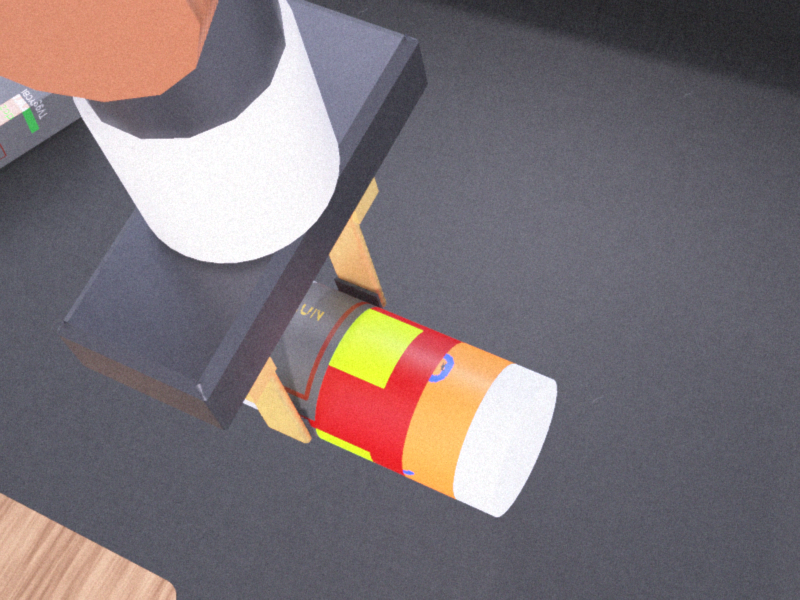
Q1. Is pixel [46, 136] more than 20in from where the picture was taken? Answer yes or no.
A1. Yes

Q2. Estimate the camera's range to the bottle at [414, 398]. Use inches.
A2. Roughly 20.0in

Q3. Which is further off, pixel [90, 578] or pixel [305, 28]?
A3. Pixel [90, 578]

Q4. distance from camera to pixel [60, 125], in inches?
A4. Roughly 34.8in

Q5. How far does pixel [70, 411] lie from the point of view of this shot, in inches?
A5. Roughly 31.8in

